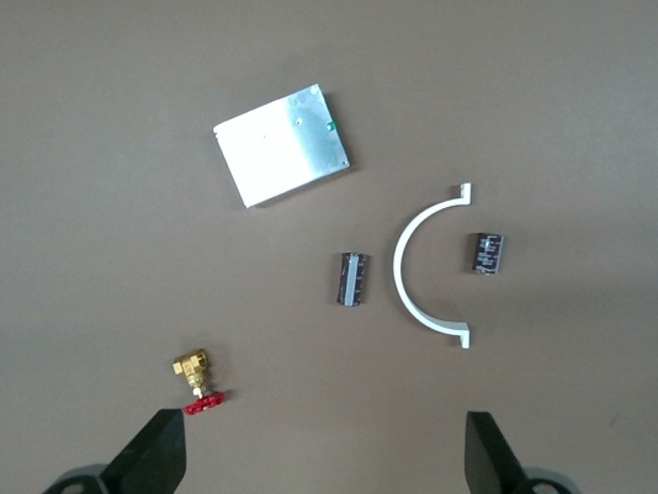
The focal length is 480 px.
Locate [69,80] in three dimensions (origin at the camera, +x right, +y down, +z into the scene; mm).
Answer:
(-316, -203, 602)

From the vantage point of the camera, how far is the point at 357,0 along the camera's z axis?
0.565m

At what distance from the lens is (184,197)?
60.5 cm

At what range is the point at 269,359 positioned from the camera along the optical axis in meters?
0.619

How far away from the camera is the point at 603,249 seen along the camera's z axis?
22.47 inches

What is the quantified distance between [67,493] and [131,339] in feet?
1.859

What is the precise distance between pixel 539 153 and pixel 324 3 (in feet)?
1.024

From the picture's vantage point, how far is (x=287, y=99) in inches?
21.46

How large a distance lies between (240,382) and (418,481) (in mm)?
269

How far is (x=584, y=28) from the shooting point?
547 millimetres

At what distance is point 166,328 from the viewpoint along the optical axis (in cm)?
62.5

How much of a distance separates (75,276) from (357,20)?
47.6 cm

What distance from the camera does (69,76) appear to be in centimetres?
60.1

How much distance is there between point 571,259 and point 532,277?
0.052 m

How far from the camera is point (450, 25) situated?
1.834ft

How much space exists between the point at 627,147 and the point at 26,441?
2.839ft

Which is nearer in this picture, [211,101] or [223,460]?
[211,101]

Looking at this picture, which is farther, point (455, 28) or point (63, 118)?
point (63, 118)

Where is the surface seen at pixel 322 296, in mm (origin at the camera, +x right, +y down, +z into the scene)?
(-8, 62, 605)

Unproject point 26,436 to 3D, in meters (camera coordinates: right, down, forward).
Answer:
(-0.408, 0.256, 0.656)

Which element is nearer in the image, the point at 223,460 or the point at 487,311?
the point at 487,311
